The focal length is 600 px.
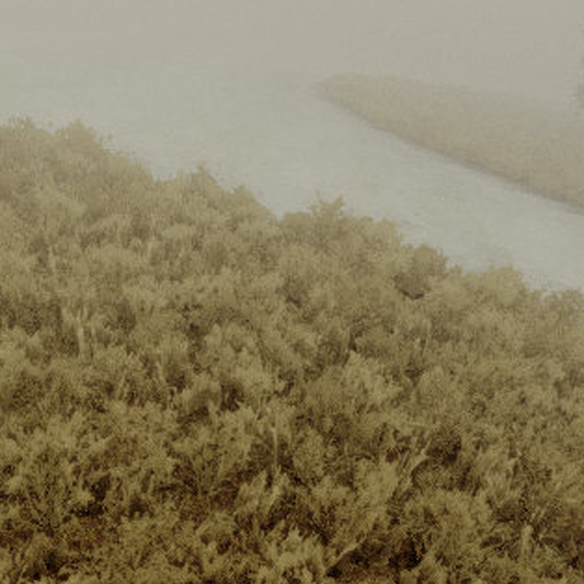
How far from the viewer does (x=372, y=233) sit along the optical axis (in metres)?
8.23

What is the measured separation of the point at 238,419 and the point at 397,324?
3.16 metres

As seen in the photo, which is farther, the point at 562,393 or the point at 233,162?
the point at 233,162

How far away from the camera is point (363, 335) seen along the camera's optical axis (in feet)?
19.9

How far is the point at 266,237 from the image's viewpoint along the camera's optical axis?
25.3ft

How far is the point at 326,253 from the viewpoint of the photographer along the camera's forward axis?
8.48 m

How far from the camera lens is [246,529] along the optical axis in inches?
154

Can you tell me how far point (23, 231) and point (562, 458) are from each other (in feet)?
17.2

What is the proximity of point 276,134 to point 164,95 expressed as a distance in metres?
3.96

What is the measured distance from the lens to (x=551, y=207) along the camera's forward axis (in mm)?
15148

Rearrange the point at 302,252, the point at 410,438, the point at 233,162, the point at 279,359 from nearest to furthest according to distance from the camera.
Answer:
the point at 410,438 → the point at 279,359 → the point at 302,252 → the point at 233,162

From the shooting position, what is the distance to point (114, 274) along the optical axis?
6048 mm

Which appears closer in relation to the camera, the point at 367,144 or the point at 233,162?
the point at 233,162

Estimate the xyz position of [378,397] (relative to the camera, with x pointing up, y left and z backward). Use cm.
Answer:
(-84, -70, -471)

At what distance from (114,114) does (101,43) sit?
11918 millimetres

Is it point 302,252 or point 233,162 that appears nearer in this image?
point 302,252

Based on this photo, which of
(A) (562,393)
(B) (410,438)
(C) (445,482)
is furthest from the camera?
(A) (562,393)

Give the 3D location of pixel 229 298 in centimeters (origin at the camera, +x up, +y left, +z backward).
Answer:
(-7, 58, -561)

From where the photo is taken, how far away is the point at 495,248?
11.4 metres

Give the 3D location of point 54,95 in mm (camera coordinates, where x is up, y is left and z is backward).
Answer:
(4848, 5869, -15076)

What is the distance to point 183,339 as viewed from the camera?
547cm
